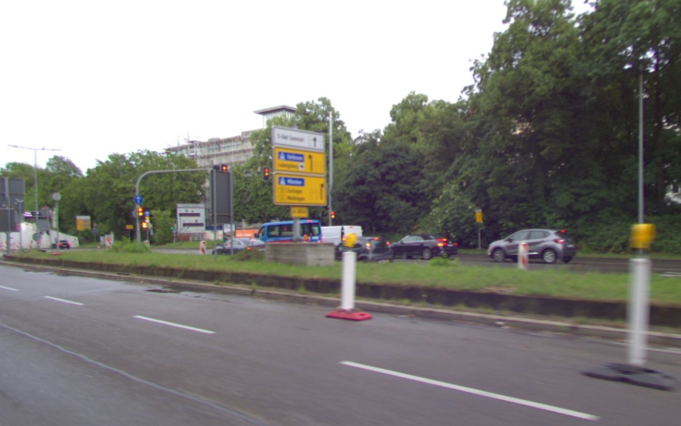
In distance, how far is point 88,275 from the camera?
2416 centimetres

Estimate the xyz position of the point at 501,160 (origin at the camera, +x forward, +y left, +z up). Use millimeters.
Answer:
(35425, -11453, 3610)

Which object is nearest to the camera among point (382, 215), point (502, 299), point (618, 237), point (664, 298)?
point (664, 298)

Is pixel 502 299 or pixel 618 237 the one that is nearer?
pixel 502 299

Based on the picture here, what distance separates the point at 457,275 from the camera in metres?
12.5

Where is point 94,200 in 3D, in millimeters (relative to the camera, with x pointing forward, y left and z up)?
(83026, 37447, 1714)

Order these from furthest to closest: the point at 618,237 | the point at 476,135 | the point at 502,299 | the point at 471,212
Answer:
1. the point at 476,135
2. the point at 471,212
3. the point at 618,237
4. the point at 502,299

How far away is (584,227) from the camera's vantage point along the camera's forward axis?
2986cm

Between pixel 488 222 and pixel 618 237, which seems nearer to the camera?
pixel 618 237

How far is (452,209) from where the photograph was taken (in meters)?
33.0

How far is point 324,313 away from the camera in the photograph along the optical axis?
10833mm

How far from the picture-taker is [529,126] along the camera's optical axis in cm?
3222

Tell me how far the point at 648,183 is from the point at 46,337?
27.5m

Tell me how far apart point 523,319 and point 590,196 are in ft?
79.3

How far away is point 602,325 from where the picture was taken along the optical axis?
7.62 m

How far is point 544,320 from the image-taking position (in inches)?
324

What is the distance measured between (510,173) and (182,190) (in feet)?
197

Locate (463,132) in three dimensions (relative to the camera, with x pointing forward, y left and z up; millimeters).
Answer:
(36426, -8923, 5674)

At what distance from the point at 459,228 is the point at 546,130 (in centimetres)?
871

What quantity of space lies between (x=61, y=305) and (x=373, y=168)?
29805 millimetres

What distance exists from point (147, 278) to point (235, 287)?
6176 mm

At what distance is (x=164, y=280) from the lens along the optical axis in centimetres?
1918

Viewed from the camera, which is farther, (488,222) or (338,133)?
(338,133)
